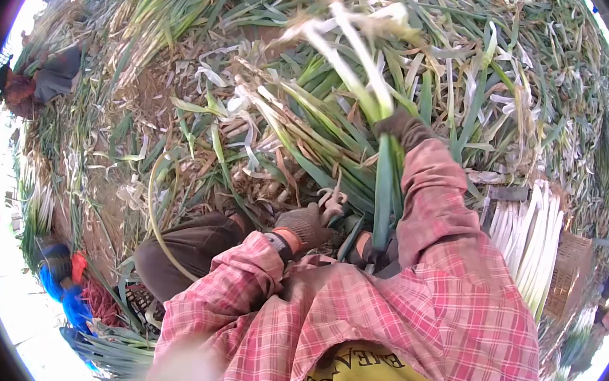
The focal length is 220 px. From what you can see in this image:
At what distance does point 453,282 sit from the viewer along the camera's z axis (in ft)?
0.640

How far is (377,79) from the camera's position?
44.5 cm

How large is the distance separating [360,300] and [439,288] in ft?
0.343

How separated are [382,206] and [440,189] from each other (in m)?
0.199

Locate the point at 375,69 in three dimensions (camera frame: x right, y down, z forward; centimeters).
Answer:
(16.0, -27.8, 44.2)

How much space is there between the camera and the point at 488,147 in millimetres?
548

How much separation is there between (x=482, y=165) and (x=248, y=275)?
848 mm

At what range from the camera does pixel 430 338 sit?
6.77 inches

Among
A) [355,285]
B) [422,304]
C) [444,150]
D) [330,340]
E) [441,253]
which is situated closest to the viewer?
[330,340]

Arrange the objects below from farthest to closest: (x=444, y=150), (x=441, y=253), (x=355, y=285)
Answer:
1. (x=444, y=150)
2. (x=355, y=285)
3. (x=441, y=253)

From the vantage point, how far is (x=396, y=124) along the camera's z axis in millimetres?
418

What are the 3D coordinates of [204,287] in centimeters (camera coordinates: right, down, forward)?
(-15.6, 15.1, 29.9)

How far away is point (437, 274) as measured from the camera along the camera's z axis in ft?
0.732

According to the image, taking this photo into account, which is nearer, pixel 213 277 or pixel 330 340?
pixel 330 340

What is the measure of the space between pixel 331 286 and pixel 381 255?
0.278m

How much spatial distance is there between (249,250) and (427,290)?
0.893 feet

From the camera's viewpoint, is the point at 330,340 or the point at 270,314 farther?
the point at 270,314

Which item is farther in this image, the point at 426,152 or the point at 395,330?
the point at 426,152

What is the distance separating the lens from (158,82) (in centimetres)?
81.0

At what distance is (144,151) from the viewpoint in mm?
802

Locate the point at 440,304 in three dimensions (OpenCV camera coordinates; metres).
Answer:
(0.156, 0.136, 0.201)

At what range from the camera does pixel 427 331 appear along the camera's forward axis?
0.182 m

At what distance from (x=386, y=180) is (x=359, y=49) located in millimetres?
323
